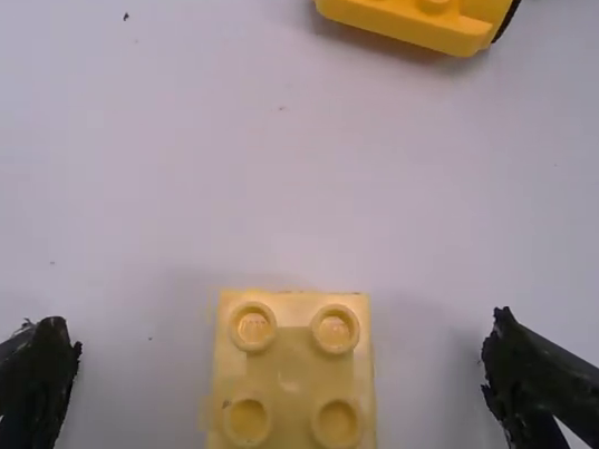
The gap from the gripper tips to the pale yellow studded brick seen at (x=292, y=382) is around 1.1 cm.
